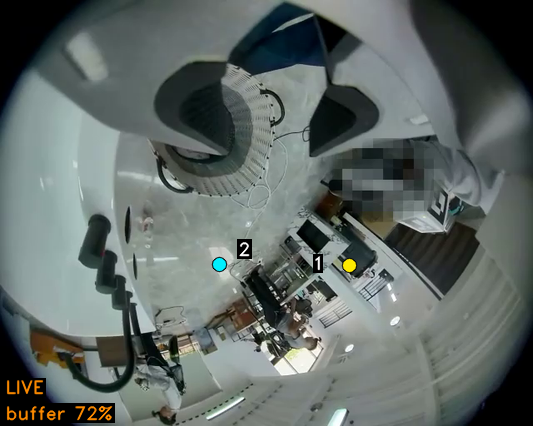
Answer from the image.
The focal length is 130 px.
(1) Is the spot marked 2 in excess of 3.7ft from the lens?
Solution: yes
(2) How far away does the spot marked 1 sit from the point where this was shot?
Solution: The estimated depth of the spot marked 1 from the camera is 6.2ft.
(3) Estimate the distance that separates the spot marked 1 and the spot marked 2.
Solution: The real-world distance between the spot marked 1 and the spot marked 2 is approximately 6.8ft.
